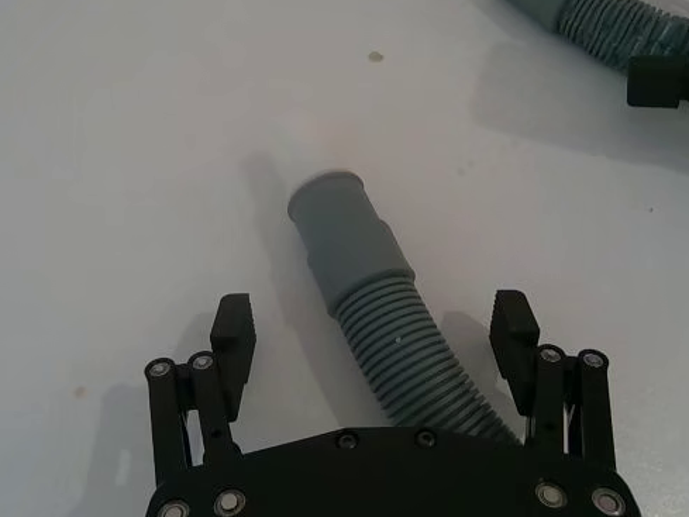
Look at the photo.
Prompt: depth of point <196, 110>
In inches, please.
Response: The z-distance from the camera to point <196, 110> is 8.3 inches.

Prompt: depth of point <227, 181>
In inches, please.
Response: The z-distance from the camera to point <227, 181> is 7.5 inches.

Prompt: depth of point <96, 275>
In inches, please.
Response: The z-distance from the camera to point <96, 275> is 6.7 inches.

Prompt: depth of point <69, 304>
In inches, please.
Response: The z-distance from the camera to point <69, 304> is 6.5 inches.

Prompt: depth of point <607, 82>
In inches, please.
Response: The z-distance from the camera to point <607, 82> is 8.9 inches.

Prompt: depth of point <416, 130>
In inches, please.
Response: The z-distance from the camera to point <416, 130> is 8.0 inches.

